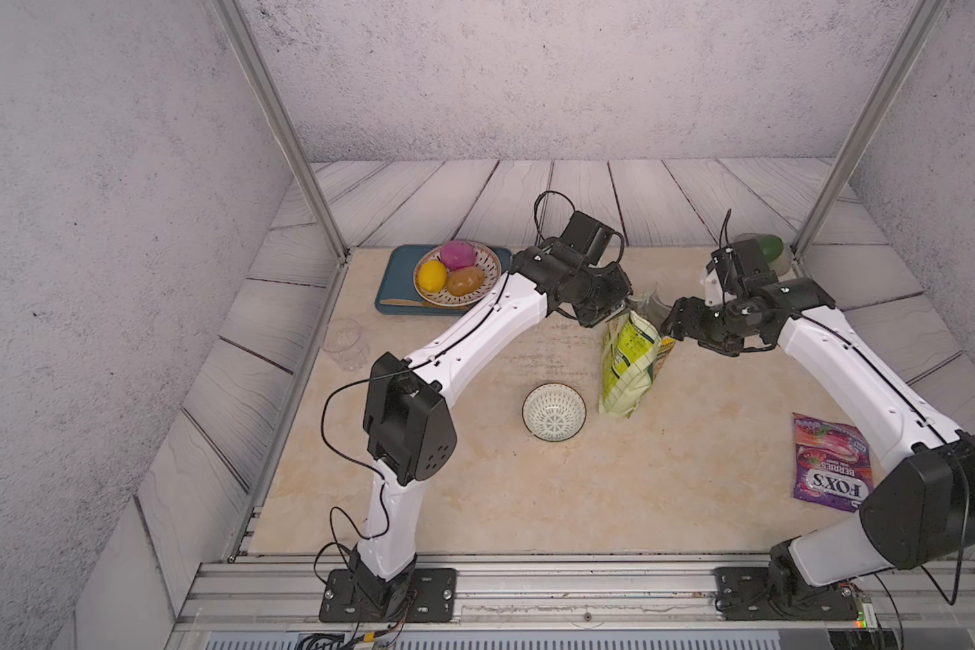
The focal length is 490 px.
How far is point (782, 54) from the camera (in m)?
0.909
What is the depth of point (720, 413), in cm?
94.7
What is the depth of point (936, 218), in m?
0.842
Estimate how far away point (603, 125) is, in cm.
101.5
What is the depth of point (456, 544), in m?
0.805
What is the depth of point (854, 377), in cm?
49.2
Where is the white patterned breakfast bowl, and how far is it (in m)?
(552, 411), 0.940 m
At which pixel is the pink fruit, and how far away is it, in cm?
(456, 254), 113.1 cm
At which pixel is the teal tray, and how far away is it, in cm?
(397, 281), 116.0 cm
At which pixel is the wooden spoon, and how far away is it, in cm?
(387, 301), 112.9 cm
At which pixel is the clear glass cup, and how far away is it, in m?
(342, 334), 1.031 m
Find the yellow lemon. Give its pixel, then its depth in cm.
(432, 275), 111.2 cm
